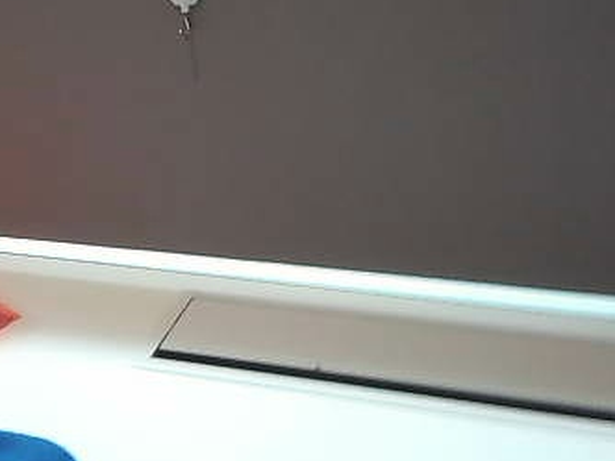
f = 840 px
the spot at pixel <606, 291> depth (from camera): 66.3 cm
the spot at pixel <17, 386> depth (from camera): 58.1 cm
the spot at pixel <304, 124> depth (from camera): 65.1 cm
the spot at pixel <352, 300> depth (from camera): 69.7 cm
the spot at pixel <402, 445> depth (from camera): 53.3 cm
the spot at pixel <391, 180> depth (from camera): 65.7 cm
